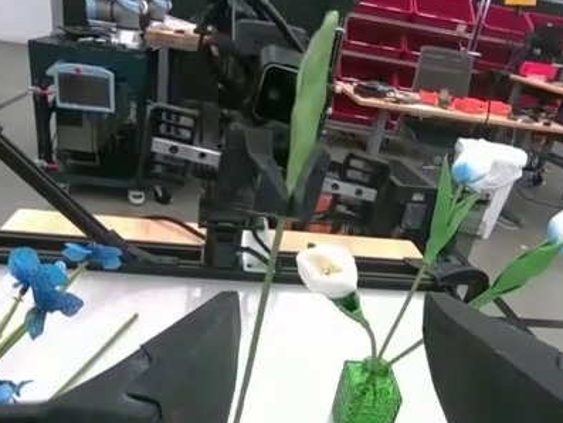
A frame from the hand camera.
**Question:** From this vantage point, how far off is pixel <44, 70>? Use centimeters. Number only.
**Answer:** 239.3

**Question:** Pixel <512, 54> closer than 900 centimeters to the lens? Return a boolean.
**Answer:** True

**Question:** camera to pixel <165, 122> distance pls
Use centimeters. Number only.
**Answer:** 32.8

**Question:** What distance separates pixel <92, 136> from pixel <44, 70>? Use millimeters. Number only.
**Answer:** 402

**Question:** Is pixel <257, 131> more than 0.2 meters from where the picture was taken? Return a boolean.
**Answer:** True

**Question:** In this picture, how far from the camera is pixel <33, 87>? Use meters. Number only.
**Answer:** 2.429

